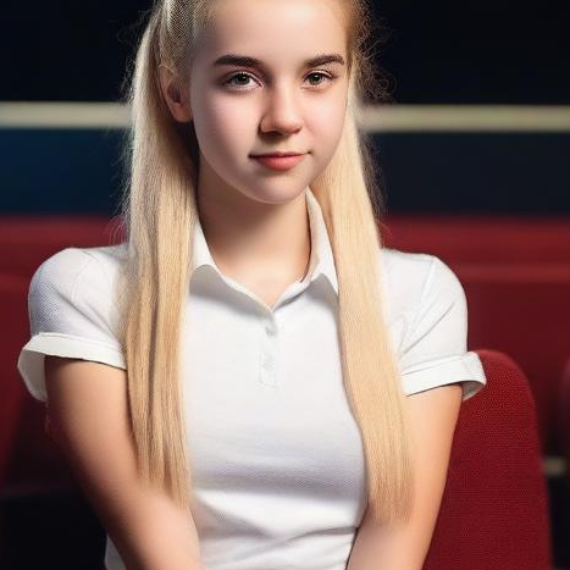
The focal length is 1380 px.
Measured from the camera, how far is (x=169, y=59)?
109cm

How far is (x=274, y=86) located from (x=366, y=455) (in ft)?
0.92

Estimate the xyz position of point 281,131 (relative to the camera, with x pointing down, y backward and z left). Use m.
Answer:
(-0.11, -1.02, 0.00)

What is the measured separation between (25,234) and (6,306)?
42.6 inches

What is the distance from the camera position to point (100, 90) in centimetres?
725

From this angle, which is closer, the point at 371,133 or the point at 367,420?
the point at 367,420

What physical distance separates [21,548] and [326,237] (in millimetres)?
470

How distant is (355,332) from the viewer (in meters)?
1.07

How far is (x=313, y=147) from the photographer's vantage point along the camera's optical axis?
3.38ft

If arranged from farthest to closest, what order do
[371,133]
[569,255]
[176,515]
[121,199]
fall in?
[371,133], [569,255], [121,199], [176,515]

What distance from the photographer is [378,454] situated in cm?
102

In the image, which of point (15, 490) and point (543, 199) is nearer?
point (15, 490)

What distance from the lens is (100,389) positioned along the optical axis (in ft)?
3.39

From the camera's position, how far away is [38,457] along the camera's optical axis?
5.18 ft

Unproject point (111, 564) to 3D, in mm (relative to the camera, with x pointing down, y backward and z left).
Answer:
(225, -1101, 140)

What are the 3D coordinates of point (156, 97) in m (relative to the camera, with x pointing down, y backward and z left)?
(-0.15, -1.12, 0.10)

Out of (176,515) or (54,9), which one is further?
(54,9)

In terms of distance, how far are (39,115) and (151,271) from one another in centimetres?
568

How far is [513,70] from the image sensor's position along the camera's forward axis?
7.18 meters

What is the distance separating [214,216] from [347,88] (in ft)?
0.50

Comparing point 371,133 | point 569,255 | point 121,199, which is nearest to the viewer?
point 121,199

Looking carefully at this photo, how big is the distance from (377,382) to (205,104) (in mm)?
244

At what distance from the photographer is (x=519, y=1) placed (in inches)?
283
